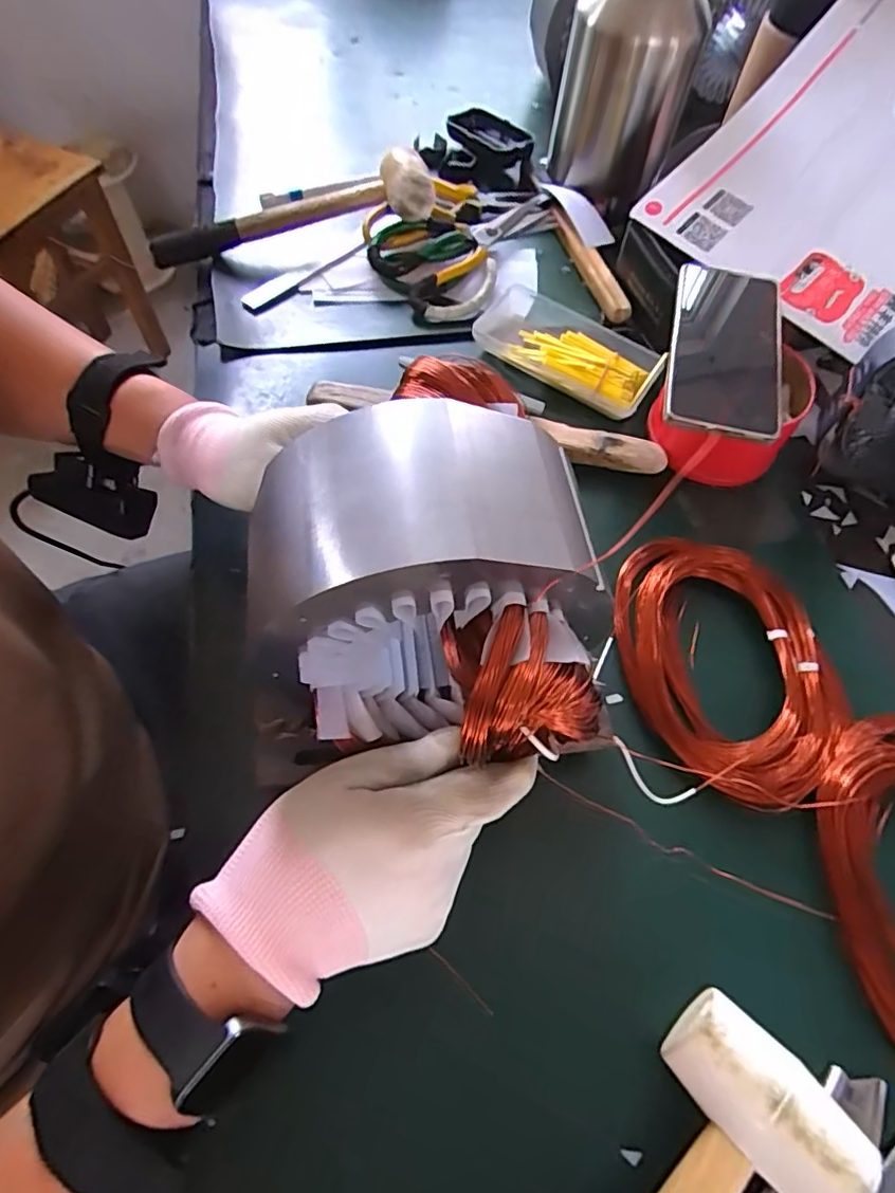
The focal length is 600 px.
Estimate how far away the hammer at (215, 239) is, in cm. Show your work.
Edge pixels: (150, 243), (434, 189)
True span parallel to the image plane ≈ 26.5 cm
Span in the image = √((434 - 150)² + (243 - 189)²) = 289 px
Distance from the camera = focal length × true span / span in the image = 600 × 26.5 / 289 = 55.0 cm
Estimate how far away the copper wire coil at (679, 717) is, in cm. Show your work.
Edge pixels: (660, 539), (794, 807)
True span parallel to the image plane ≈ 19.3 cm
Span in the image = √((794 - 660)² + (807 - 539)²) = 300 px
Distance from the camera = focal length × true span / span in the image = 600 × 19.3 / 300 = 38.6 cm
